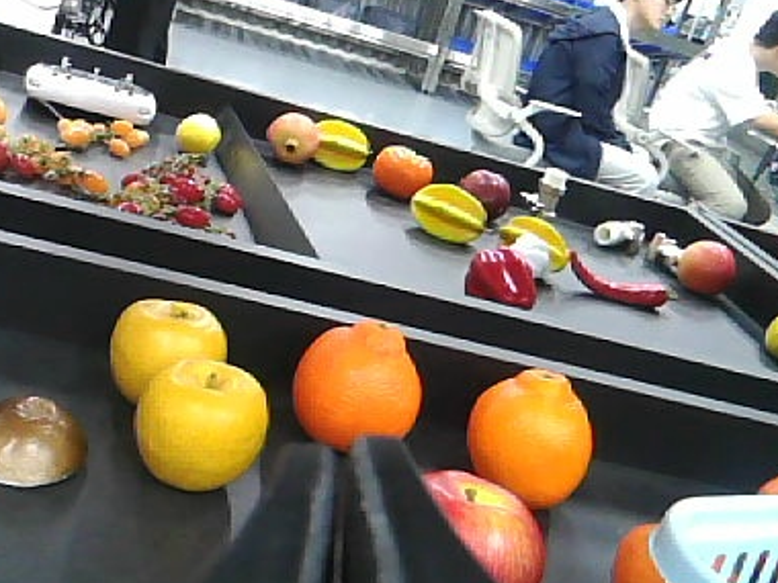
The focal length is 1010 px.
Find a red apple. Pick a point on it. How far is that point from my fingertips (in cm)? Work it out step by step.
Where the fingertips would meet: at (347, 512), depth ≈ 12.0 cm
Red apple: at (496, 524), depth ≈ 55.3 cm
Ahead = object depth - fingertip depth = 55.3 - 12.0 = 43.3 cm
Right of the fingertips ≈ 8.2 cm
Down from the fingertips ≈ 11.4 cm
Total distance = √(ahead² + right² + down²) = √(43.3² + 8.2² + 11.4²) = 45.5 cm
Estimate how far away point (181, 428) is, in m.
0.608
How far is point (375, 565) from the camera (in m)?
0.089
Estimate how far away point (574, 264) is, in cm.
129.3
